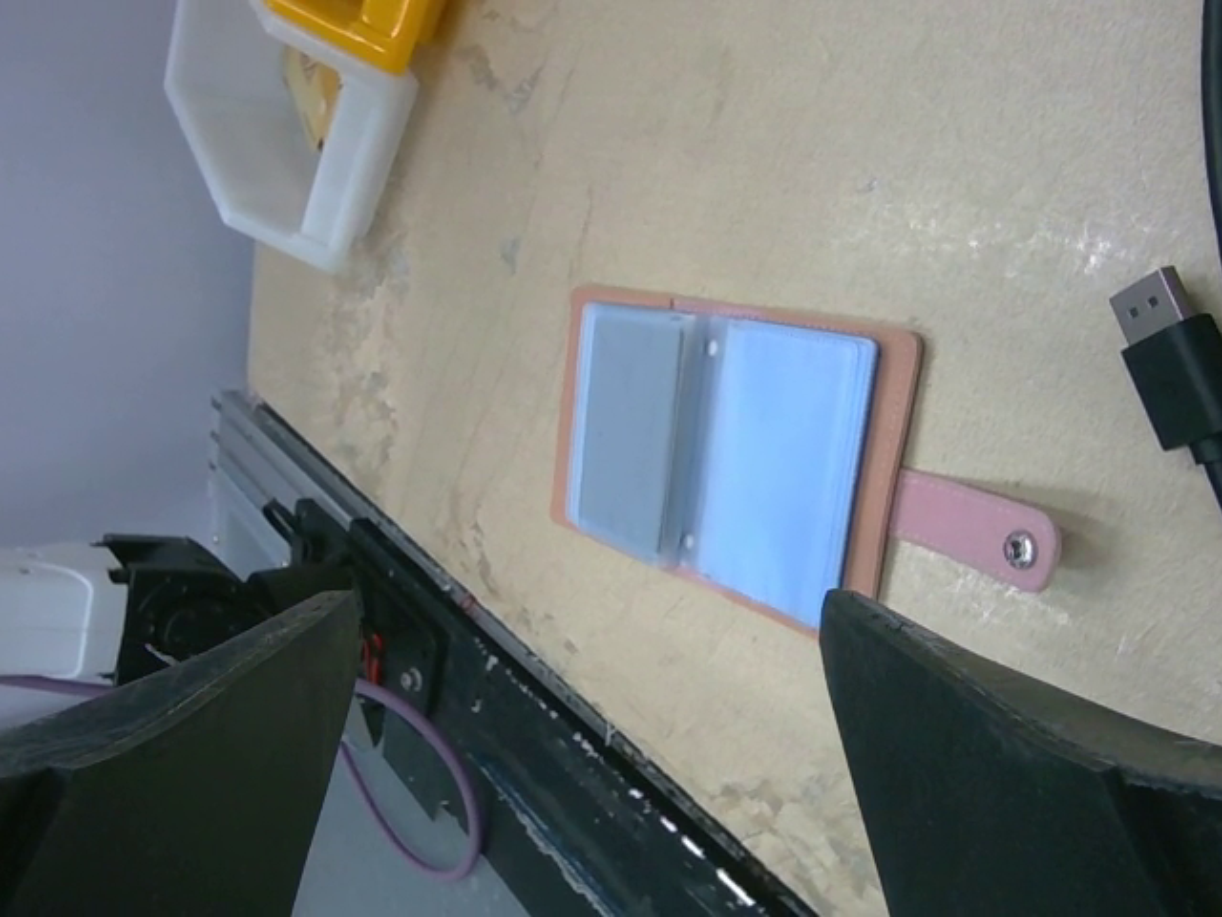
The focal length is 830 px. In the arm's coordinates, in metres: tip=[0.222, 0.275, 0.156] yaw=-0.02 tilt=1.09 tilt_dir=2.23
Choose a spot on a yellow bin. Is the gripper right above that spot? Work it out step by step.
Yellow bin: at (380, 42)
Spot straight below the gripper: (960, 546)
Error right in the picture ≈ -0.259 m
Error up in the picture ≈ 0.216 m
Picture right, in the arm's axes = (cos(yaw), sin(yaw)) = (cos(-0.02), sin(-0.02)) = (1.000, -0.020)
Picture up, in the arm's axes = (-sin(yaw), cos(yaw)) = (0.020, 1.000)
Move = error right * picture right + error up * picture up = -0.259 * (1.000, -0.020) + 0.216 * (0.020, 1.000) = (-0.255, 0.221) m
New position = tip + move = (0.222, 0.275) + (-0.255, 0.221) = (-0.033, 0.496) m
Length of the move = sqrt((-0.255)^2 + 0.221^2) = 0.337 m
Lined up (within 0.02 m)? 0.337 >= 0.02, so no
